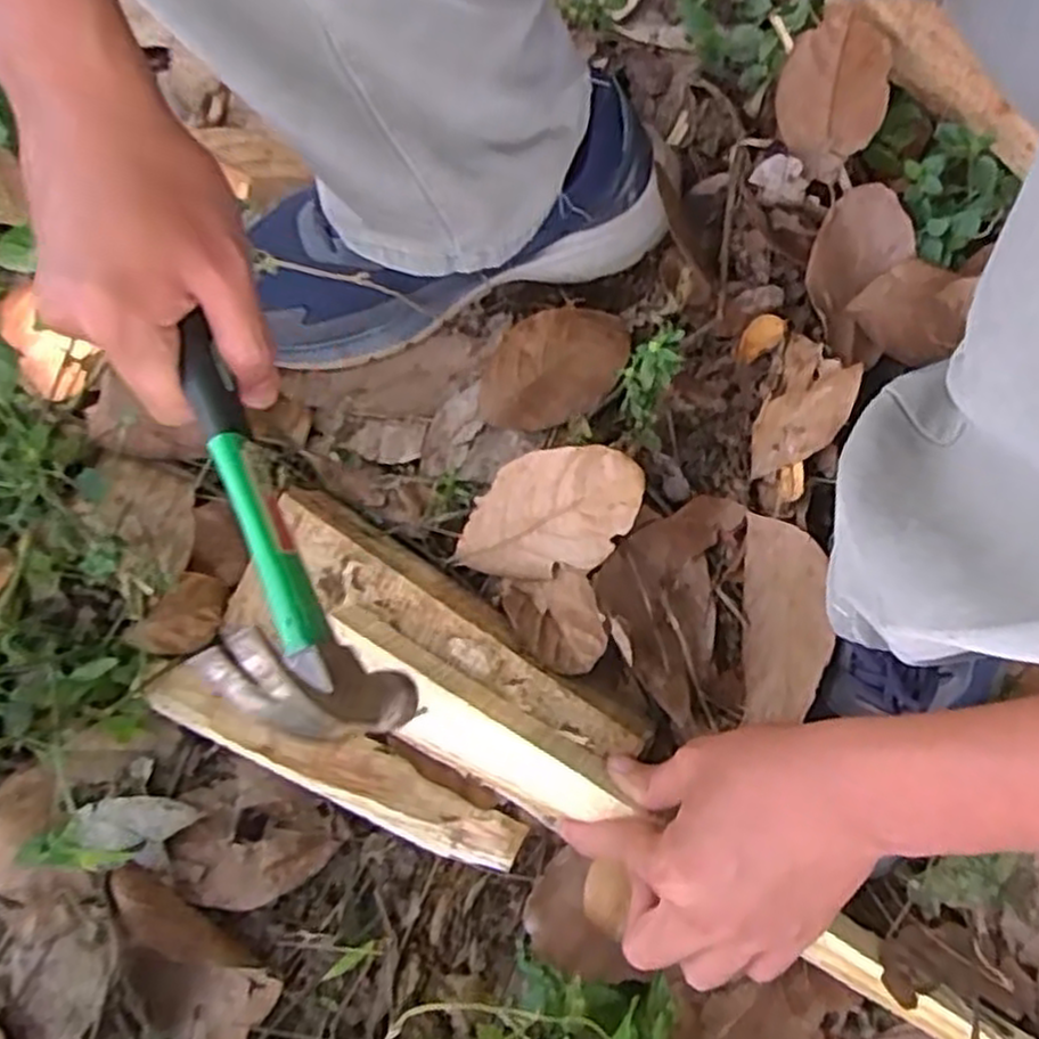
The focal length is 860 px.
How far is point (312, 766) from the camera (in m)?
0.43
